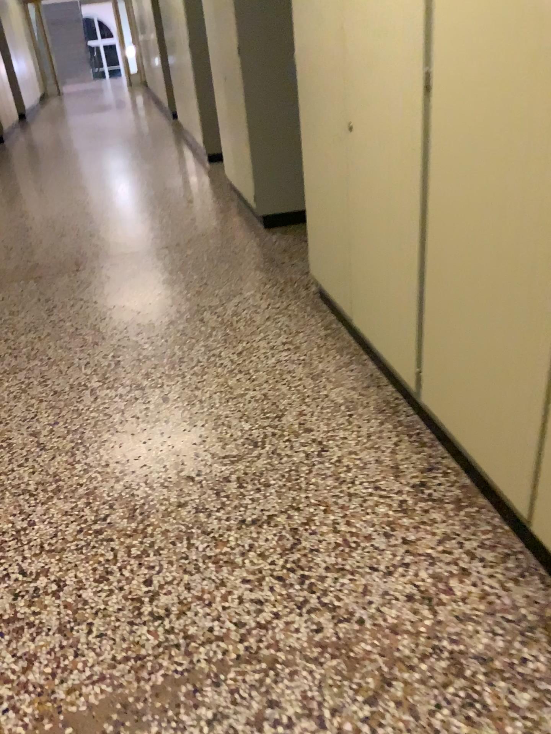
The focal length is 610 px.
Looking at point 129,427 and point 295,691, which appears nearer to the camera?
point 295,691

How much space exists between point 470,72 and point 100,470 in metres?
1.70

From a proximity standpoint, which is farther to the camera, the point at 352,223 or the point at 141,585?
the point at 352,223

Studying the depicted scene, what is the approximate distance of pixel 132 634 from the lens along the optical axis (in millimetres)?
1580

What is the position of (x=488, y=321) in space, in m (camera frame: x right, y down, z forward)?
(0.55, -0.10, 1.58)

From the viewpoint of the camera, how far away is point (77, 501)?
2051 mm

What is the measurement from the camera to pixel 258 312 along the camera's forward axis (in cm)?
322

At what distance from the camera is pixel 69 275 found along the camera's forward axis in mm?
4062

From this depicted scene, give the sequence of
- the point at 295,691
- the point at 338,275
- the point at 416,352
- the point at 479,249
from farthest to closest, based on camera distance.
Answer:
the point at 338,275 → the point at 416,352 → the point at 479,249 → the point at 295,691

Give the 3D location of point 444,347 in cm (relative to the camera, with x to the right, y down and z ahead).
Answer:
(52, -4, 187)

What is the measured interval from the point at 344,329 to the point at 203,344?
68 centimetres

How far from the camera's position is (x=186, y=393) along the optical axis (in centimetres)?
259

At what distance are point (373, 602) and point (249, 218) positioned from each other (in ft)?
11.5

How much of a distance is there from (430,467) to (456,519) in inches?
9.8

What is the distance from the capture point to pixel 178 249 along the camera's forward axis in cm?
423

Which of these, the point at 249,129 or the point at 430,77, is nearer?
the point at 430,77

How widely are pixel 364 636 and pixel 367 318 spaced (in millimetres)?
1313

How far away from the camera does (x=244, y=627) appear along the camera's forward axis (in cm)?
156

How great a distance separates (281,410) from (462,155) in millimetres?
1203

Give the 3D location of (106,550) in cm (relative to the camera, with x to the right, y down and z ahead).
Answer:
(-51, 58, 184)

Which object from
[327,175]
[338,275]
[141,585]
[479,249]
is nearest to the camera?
[479,249]

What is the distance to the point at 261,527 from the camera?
1.86 m

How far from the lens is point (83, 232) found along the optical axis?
4750mm
